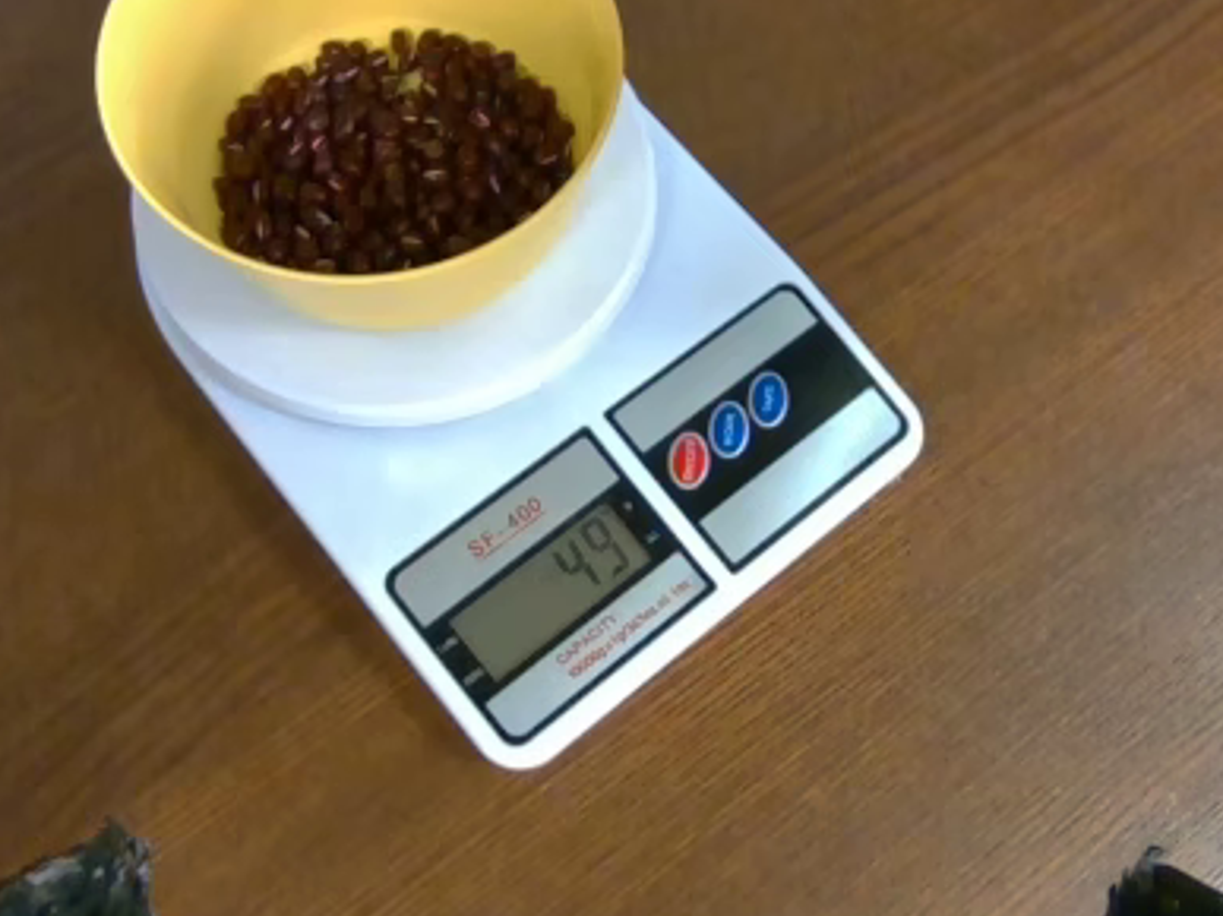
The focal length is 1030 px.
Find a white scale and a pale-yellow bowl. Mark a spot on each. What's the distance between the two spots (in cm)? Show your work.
White scale: at (560, 465), depth ≈ 27.4 cm
Pale-yellow bowl: at (203, 36), depth ≈ 25.5 cm
Gap across the image ≈ 13.8 cm
Depth gap = 27.4 - 25.5 = 1.9 cm
Straight-line distance = √(gap across the image² + depth gap²) = √(13.8² + 1.9²) = 13.9 cm
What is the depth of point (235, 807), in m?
0.267
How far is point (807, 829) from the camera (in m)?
0.272
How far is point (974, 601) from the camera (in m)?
0.292
